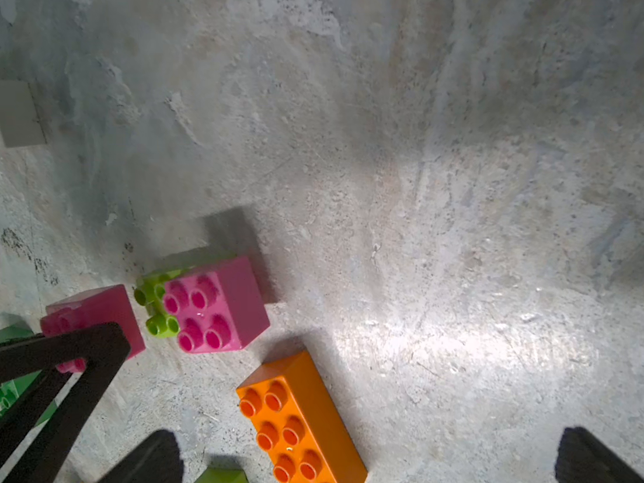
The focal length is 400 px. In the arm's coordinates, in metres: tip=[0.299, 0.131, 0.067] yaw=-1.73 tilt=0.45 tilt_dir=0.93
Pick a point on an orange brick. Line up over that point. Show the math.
Orange brick: pixel (288, 405)
Spot straight below the gripper: (431, 322)
Error right in the image: about -0.056 m
Error up in the image: about -0.040 m
Image right, in the arm's axes = (cos(yaw), sin(yaw)) = (cos(-1.73), sin(-1.73)) = (-0.159, -0.987)
Image up, in the arm's axes = (-sin(yaw), cos(yaw)) = (0.987, -0.159)
Move = error right * image right + error up * image up = -0.056 * (-0.159, -0.987) + (-0.040) * (0.987, -0.159) = (-0.031, 0.062) m
Goal = tip + move = (0.299, 0.131) + (-0.031, 0.062) = (0.268, 0.193) m
Length of the move = sqrt((-0.031)^2 + 0.062^2) = 0.069 m
Already lined up (within 0.02 m)? 0.069 >= 0.02, so no
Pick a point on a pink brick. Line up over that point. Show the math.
Pink brick: pixel (213, 300)
Spot straight below the gripper: (431, 322)
Error right in the image: about -0.079 m
Error up in the image: about 0.007 m
Image right, in the arm's axes = (cos(yaw), sin(yaw)) = (cos(-1.73), sin(-1.73)) = (-0.159, -0.987)
Image up, in the arm's axes = (-sin(yaw), cos(yaw)) = (0.987, -0.159)
Move = error right * image right + error up * image up = -0.079 * (-0.159, -0.987) + 0.007 * (0.987, -0.159) = (0.019, 0.077) m
Goal = tip + move = (0.299, 0.131) + (0.019, 0.077) = (0.318, 0.208) m
Length of the move = sqrt(0.019^2 + 0.077^2) = 0.079 m
Already lined up (within 0.02 m)? 0.079 >= 0.02, so no
